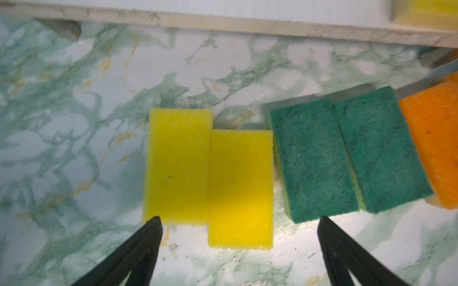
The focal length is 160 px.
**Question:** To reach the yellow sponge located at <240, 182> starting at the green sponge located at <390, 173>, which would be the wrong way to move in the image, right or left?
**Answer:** Right.

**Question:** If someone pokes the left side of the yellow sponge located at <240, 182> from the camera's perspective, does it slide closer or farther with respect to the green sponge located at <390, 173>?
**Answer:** Closer.

